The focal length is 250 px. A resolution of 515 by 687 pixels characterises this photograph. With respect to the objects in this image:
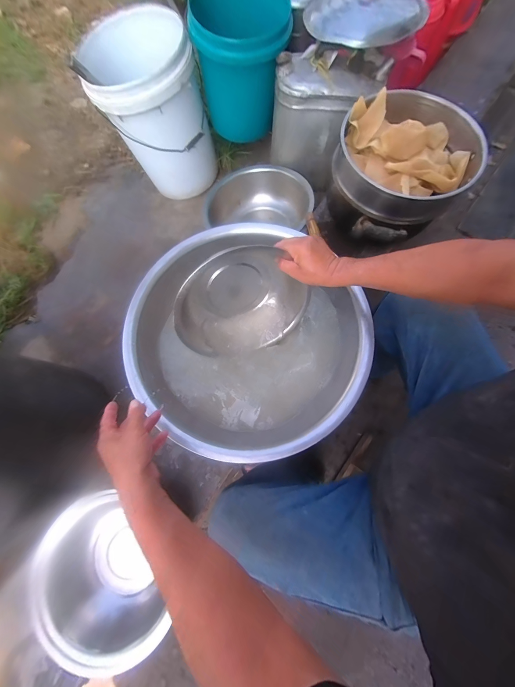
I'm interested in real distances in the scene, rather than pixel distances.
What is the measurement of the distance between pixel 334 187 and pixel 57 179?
1.14 metres

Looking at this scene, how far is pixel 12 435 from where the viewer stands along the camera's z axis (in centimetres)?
48.0

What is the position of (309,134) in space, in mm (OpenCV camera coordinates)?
(154, -621, 738)

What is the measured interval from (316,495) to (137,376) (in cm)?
39.7

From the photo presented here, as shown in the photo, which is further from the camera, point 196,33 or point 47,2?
point 47,2

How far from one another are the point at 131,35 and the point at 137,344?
2.865ft

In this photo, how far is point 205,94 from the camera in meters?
0.76

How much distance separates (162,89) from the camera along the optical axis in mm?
640

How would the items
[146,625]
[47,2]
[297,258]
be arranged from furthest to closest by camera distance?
[47,2]
[146,625]
[297,258]

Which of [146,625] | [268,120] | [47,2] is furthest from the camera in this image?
[47,2]

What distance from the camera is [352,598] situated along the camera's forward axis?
36.5cm

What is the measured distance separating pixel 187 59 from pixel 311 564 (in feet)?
3.65

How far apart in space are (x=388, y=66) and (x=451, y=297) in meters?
0.72

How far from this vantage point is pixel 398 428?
82.8cm

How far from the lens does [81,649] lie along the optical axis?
435 millimetres

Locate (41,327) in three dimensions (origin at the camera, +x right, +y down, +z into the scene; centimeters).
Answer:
(-72.3, -5.3, 83.0)

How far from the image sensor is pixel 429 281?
351 millimetres

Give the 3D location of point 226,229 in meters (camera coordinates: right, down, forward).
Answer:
(-0.073, -0.266, 0.578)

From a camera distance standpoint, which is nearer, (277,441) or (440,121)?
(277,441)

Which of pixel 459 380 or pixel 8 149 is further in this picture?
pixel 8 149

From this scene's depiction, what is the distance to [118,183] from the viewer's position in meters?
1.00

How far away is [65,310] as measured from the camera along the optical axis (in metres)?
0.85

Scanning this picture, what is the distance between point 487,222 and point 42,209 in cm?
182.6
